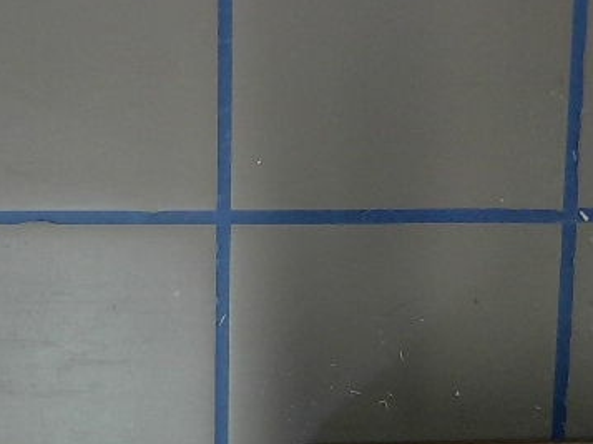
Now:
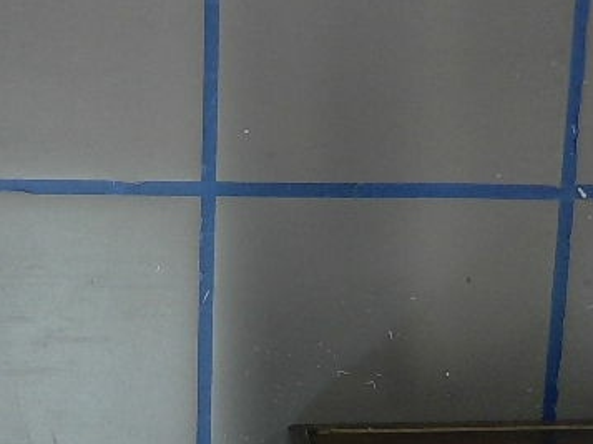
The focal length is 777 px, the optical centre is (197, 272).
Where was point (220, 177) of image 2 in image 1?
[234, 205]
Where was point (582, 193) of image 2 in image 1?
[584, 217]
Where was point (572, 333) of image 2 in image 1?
[578, 352]
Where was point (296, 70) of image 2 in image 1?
[305, 104]
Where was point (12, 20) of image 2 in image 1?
[38, 63]
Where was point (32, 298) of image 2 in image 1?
[57, 323]
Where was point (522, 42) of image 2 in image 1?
[520, 74]
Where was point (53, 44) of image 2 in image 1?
[77, 83]
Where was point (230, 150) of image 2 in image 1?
[243, 180]
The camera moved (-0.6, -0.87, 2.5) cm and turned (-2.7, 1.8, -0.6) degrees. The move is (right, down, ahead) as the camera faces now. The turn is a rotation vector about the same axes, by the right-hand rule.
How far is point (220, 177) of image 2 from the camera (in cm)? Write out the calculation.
Same point in image 1: (234, 205)
Lens distortion: small
Without the rotation = (234, 205) rotated by (2.7, -1.8, 0.6) degrees = (211, 168)
Parallax in x = 211 - 220 = -9 px, too small to triangulate
Depth by eye ≈ 51.7 cm
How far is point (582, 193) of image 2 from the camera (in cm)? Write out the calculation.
Same point in image 1: (584, 217)
Lens distortion: small
Without the rotation = (584, 217) rotated by (2.7, -1.8, 0.6) degrees = (556, 185)
Parallax in x = 556 - 582 = -26 px
Pixels from centre = 556 - 197 = 359 px
Depth = (focal length · move right - pixels from centre · move ahead) / parallax = (777 · (-0.6) - 359 · 2.5) / (-26) = (-466.2 - 897.5) / (-26) = -1363.7 / (-26) = 52.5 cm
